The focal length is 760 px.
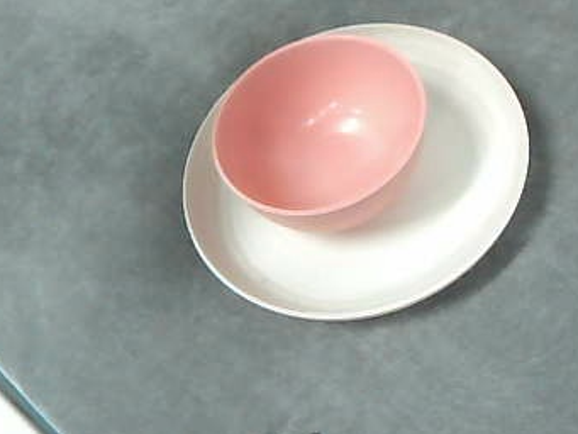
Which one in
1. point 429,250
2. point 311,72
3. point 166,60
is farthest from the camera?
point 166,60

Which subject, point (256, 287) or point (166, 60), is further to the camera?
point (166, 60)

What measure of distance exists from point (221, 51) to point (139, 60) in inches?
2.49

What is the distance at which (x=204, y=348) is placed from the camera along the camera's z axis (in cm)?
43.8

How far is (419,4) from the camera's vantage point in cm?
52.7

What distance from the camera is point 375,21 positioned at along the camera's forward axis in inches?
20.88

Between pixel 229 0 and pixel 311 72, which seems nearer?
pixel 311 72

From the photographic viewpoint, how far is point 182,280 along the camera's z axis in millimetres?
466

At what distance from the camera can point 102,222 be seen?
1.656ft

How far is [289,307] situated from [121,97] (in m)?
0.23

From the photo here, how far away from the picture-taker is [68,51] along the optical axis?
59.6 centimetres

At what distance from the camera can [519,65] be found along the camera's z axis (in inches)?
18.87

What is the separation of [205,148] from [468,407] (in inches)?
9.18

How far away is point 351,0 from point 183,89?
13.2 cm

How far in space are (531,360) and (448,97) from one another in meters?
0.17

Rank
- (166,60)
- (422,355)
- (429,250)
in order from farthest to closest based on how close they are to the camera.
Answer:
(166,60) → (429,250) → (422,355)

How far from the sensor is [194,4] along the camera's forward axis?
0.59 metres

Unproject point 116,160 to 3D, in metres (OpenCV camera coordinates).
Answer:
(-0.119, -0.039, 0.530)

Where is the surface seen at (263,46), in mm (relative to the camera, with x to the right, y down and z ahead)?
(-18, -119, 546)

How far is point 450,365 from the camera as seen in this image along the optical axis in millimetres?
393

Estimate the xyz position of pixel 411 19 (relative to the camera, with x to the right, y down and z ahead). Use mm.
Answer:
(81, -131, 523)

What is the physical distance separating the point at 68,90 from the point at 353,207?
0.913 ft

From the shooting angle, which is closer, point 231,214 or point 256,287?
point 256,287
